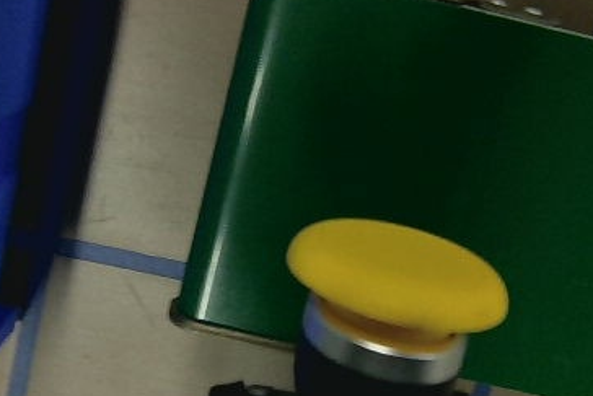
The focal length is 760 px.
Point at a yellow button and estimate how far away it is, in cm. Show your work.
Position in the image: (403, 276)
Opposite edges: (288, 248), (506, 302)
Apparent size = sqrt((506 - 288)^2 + (302 - 248)^2) = 225 px
True size: about 4.7 cm
Distance from the camera = focal length * true size / apparent size = 760 * 4.7 / 225 = 15.9 cm
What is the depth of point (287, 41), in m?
0.29
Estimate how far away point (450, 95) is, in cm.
29.7
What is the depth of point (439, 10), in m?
0.29
